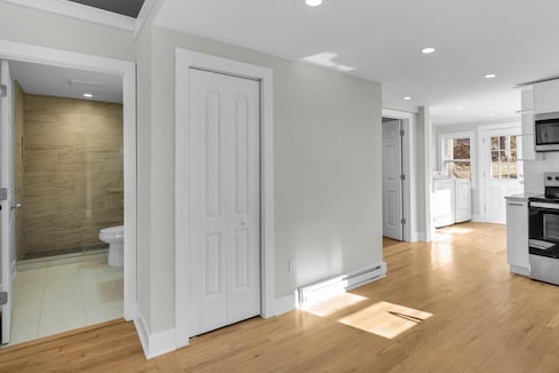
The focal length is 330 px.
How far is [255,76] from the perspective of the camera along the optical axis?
2831 mm

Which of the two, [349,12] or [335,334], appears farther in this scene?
[335,334]

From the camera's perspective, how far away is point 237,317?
288 cm

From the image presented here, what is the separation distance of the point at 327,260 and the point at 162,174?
1.82m

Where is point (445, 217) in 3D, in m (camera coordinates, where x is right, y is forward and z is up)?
(3.46, 6.63, -0.65)

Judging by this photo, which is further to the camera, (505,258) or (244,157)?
(505,258)

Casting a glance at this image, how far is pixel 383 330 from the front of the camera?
2.62 meters

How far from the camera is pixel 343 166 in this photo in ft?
11.5

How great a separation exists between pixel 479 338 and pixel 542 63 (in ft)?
8.75

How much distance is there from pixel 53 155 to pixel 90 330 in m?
3.07

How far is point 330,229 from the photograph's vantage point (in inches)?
134

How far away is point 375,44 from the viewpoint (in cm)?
262

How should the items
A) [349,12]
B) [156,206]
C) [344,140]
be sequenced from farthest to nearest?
[344,140]
[156,206]
[349,12]

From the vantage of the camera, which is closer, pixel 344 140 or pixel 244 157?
pixel 244 157

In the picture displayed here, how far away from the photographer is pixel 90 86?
4.30 m

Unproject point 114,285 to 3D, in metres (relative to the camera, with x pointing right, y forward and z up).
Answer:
(-1.77, 3.88, -1.07)

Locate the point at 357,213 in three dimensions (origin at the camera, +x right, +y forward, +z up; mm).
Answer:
(880, 3655, -295)

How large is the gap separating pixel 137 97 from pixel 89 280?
92.1 inches

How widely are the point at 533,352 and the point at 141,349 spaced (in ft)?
9.02

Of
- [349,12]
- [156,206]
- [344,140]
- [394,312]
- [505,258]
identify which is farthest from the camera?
[505,258]

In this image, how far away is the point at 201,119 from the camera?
2.63 m

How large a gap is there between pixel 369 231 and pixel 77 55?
322 centimetres

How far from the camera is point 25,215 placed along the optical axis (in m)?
4.82
